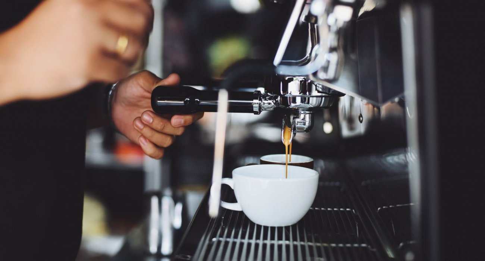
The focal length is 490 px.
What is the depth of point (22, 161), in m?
0.619
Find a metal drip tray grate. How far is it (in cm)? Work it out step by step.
Position in the image: (296, 239)
Edges: (198, 245), (364, 229)
Span in pixels = √((364 - 198)² + (245 - 229)²) = 167 px
True span ≈ 17.6 cm
Depth = focal length × true span / span in pixels = 490 × 17.6 / 167 = 51.6 cm
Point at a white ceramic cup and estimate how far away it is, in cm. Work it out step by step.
Position in the image: (273, 193)
Edges: (221, 201), (315, 193)
Span in pixels = √((315 - 221)² + (201 - 193)²) = 94 px
True span ≈ 10.3 cm
Depth = focal length × true span / span in pixels = 490 × 10.3 / 94 = 53.7 cm
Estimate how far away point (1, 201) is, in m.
0.608
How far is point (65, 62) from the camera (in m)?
0.503
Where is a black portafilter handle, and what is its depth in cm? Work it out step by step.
Position in the image: (199, 101)
Edges: (151, 99), (258, 100)
Span in pixels = √((258 - 151)² + (100 - 99)²) = 107 px
True span ≈ 13.6 cm
Depth = focal length × true span / span in pixels = 490 × 13.6 / 107 = 62.3 cm
